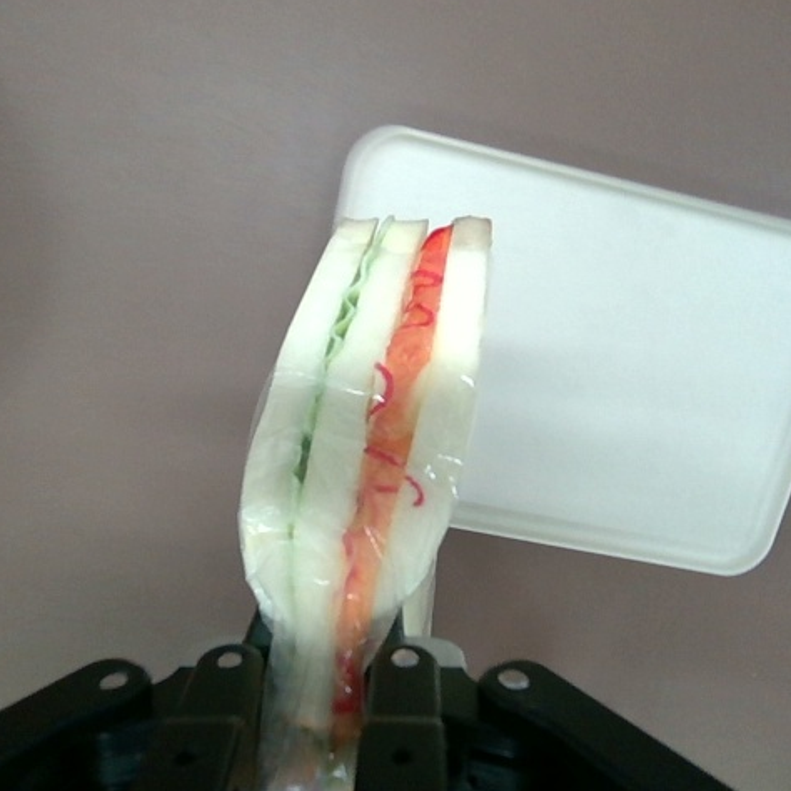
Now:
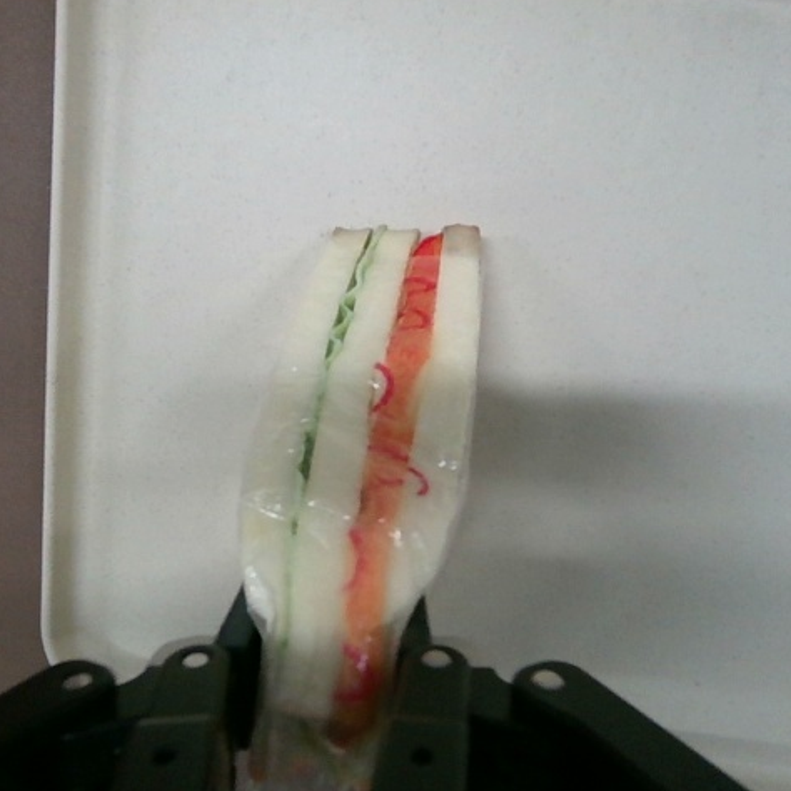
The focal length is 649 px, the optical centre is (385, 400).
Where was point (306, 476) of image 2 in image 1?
moved
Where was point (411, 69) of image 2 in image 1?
[494, 213]
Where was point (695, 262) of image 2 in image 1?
[606, 307]
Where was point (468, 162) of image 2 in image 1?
[514, 255]
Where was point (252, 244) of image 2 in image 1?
hidden
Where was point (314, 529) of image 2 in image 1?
moved
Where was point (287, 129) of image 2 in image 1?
hidden
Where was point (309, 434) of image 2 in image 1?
moved
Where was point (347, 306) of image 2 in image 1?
moved
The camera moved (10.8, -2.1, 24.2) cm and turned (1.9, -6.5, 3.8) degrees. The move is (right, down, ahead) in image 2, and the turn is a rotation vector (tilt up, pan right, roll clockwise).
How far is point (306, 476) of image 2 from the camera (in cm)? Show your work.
In image 1: it moved, so can't triangulate
Estimated depth ≈ 13.3 cm
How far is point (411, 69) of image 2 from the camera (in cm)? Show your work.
In image 1: (494, 213)
Lens distortion: small
Without the rotation = (494, 213) rotated by (-1.9, 6.5, -3.8) degrees = (558, 222)
Disparity in y = 222 - 69 = 153 px
Pixels from centre = 222 - 400 = -178 px
Depth = (focal length · move down - pixels from centre · move ahead) / disparity = (649 · (-2.1) - (-178) · 24.2) / 153 = (-1362.9 - (-4307.6)) / 153 = 2944.7 / 153 = 19.2 cm
